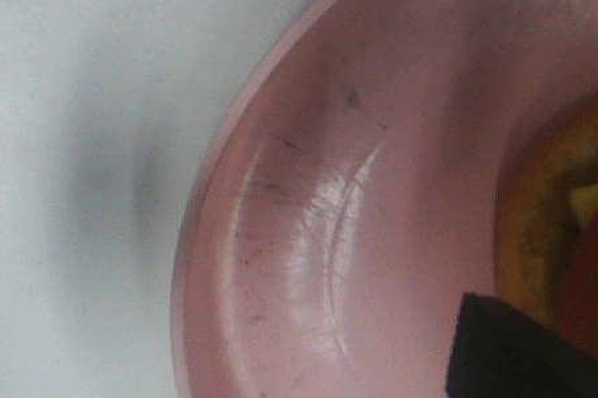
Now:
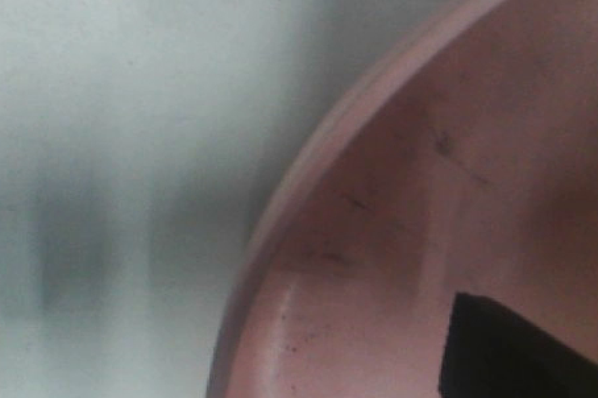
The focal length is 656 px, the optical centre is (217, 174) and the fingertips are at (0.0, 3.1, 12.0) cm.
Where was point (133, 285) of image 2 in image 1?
[122, 211]
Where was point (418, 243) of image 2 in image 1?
[339, 176]
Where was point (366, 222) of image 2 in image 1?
[297, 158]
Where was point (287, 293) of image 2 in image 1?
[237, 215]
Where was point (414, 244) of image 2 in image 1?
[336, 177]
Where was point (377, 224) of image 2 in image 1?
[306, 160]
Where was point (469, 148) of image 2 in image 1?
[373, 101]
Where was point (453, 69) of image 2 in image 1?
[354, 38]
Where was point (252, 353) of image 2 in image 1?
[212, 264]
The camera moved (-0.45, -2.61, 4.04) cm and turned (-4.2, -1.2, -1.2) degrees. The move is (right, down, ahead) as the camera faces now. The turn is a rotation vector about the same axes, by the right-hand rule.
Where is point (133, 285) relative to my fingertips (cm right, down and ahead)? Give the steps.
Same point in image 1: (122, 211)
Lens distortion: small
With the camera's turn undone = (122, 211) rotated by (4.2, 1.2, 1.2) degrees = (136, 161)
Disparity in y = 161 - 285 = -124 px
Pixels from centre = 161 - 174 = -13 px
Depth = (focal length × move down - pixels from centre × move ahead) / disparity = (656 × (-2.61) - (-13) × 4.04) / (-124) = (-1712.16 - (-52.52)) / (-124) = -1659.64 / (-124) = 13.4 cm
Right of the camera = (x - centre x) × depth / focal length = (133 - 217) × 13.4 / 656 = -1.7 cm
Down from the camera = (y - centre y) × depth / focal length = (285 - 174) × 13.4 / 656 = 2.3 cm
Offset = (right, down, depth) - fingertips = (-1.7, 2.3, 13.4) - (0.0, 3.1, 12.0) = (-1.7, -0.8, 1.4) cm
Is that point where the fingertips would close? no
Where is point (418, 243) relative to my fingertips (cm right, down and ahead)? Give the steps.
Same point in image 1: (339, 176)
Lens distortion: small
With the camera's turn undone = (339, 176) rotated by (4.2, 1.2, 1.2) degrees = (354, 130)
Disparity in y = 130 - 243 = -113 px
Pixels from centre = 130 - 174 = -44 px
Depth = (focal length × move down - pixels from centre × move ahead) / disparity = (656 × (-2.61) - (-44) × 4.04) / (-113) = (-1712.16 - (-177.76)) / (-113) = -1534.4 / (-113) = 13.6 cm
Right of the camera = (x - centre x) × depth / focal length = (418 - 217) × 13.6 / 656 = 4.2 cm
Down from the camera = (y - centre y) × depth / focal length = (243 - 174) × 13.6 / 656 = 1.4 cm
Offset = (right, down, depth) - fingertips = (4.2, 1.4, 13.6) - (0.0, 3.1, 12.0) = (4.2, -1.7, 1.6) cm
Is that point where the fingertips would close? no
